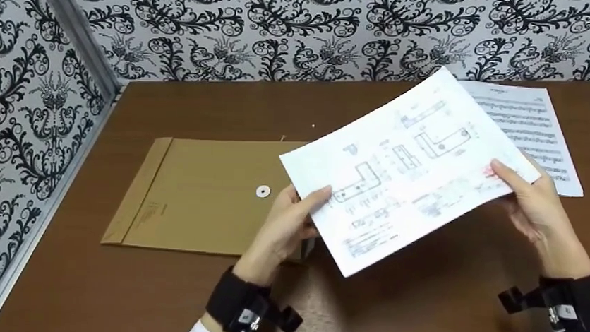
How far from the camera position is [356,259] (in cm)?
44.6

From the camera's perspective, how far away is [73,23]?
0.778 m

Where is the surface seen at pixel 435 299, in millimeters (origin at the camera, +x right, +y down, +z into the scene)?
(202, 190, 530)

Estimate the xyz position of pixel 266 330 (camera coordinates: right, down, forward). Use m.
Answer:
(-0.038, 0.225, 0.522)

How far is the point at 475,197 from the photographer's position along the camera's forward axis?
46.5 centimetres

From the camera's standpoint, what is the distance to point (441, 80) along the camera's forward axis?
0.555 meters

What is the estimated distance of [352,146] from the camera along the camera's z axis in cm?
55.3

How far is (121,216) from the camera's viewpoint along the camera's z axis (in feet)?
2.141

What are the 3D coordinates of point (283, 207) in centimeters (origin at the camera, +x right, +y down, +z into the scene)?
(-1.4, 5.5, 49.2)

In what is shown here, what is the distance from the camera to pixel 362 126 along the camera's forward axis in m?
0.569

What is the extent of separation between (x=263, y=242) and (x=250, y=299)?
6.6cm

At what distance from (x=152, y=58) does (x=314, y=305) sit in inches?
25.67

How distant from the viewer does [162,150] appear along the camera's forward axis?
741 millimetres

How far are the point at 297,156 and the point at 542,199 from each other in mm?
326

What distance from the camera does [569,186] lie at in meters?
0.630

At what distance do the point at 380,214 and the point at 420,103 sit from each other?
7.75 inches

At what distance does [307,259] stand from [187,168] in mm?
290
